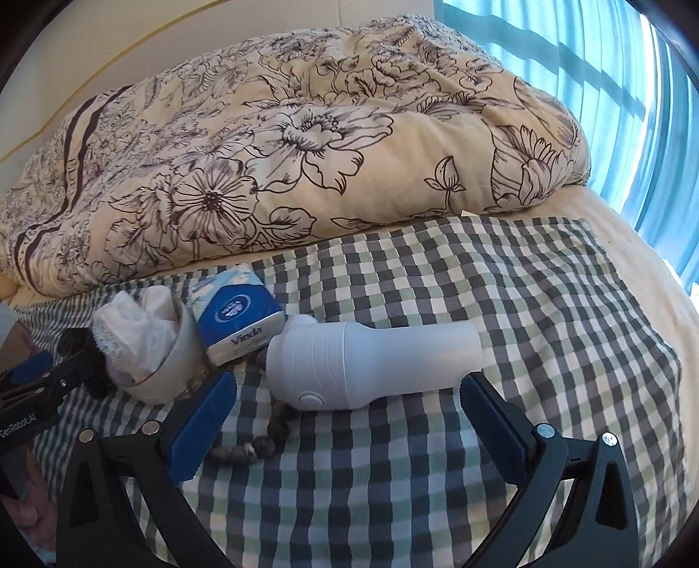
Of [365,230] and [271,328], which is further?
[365,230]

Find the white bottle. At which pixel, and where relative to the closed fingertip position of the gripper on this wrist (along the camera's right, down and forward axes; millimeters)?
(371, 365), offset (9, -6, -17)

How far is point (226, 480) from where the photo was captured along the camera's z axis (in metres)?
0.106

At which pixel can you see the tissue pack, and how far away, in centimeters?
(236, 321), 14.7 centimeters

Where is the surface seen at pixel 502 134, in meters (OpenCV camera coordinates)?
(0.129, -0.134, 0.172)

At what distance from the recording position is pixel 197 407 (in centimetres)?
7.4

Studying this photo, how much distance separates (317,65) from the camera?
269 mm

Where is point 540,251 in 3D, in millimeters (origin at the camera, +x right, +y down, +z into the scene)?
(152, -34, 174)

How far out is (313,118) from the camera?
0.217 m

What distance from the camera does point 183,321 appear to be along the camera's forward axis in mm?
149

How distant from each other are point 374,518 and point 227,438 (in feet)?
0.291

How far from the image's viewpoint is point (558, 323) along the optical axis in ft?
0.423

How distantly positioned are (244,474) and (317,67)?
433mm

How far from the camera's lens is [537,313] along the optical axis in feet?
0.460

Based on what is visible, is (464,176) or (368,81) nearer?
(464,176)

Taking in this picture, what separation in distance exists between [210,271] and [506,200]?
0.264 metres

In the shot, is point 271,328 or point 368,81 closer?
point 271,328

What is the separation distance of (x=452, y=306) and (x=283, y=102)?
321 mm

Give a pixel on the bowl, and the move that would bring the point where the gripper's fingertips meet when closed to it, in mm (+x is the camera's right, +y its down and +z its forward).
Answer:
(166, 367), offset (-109, 7, 0)

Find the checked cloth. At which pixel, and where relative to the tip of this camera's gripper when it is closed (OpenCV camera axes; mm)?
[503, 284], offset (101, -43, 30)

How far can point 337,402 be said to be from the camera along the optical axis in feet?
0.369
